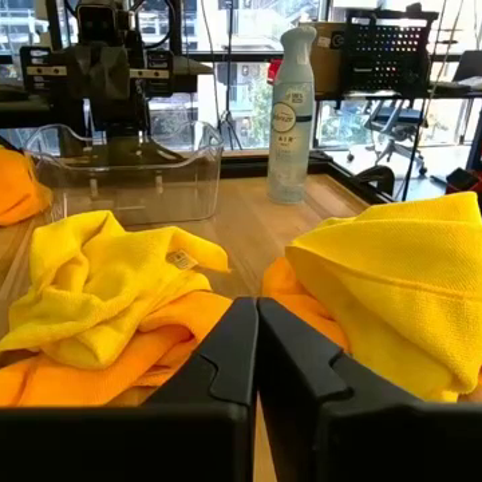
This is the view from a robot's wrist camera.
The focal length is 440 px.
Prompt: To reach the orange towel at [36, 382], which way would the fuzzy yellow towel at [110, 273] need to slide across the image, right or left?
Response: left

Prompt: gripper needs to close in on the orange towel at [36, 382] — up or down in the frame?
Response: down

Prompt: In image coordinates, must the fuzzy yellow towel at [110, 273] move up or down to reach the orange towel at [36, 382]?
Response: down

